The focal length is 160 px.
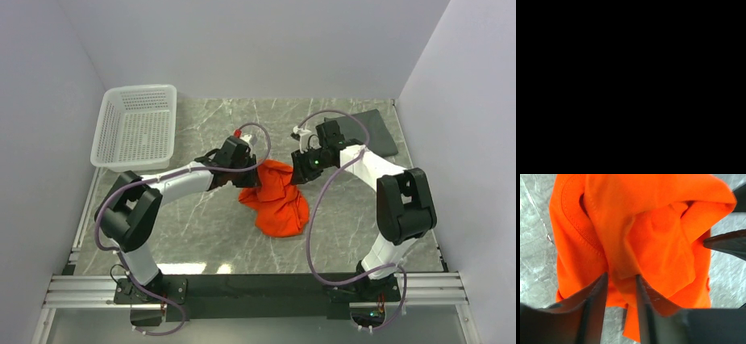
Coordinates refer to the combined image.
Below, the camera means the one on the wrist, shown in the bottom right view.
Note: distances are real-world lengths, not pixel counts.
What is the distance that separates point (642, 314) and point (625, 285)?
0.065 m

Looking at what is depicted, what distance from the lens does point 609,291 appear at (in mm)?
181

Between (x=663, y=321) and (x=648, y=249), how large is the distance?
0.096 meters

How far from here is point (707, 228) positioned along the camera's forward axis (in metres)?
0.166

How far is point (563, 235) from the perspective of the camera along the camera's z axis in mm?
140

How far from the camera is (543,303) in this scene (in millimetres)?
172

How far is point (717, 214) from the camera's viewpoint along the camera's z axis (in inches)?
6.23

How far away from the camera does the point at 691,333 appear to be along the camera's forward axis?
31 mm

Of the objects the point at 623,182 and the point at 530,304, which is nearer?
the point at 623,182

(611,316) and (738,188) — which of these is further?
(611,316)

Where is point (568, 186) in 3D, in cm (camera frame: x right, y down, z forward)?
(-5.3, -6.0, 12.8)

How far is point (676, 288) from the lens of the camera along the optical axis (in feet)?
0.570

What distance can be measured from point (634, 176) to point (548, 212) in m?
0.098

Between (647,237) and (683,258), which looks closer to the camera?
(647,237)

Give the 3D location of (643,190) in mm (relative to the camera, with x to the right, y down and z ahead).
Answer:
(7, -46, 106)

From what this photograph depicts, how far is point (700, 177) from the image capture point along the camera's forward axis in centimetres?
12.7

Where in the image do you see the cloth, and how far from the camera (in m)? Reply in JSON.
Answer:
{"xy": [640, 221], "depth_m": 0.125}

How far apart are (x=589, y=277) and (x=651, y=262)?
2.39 inches
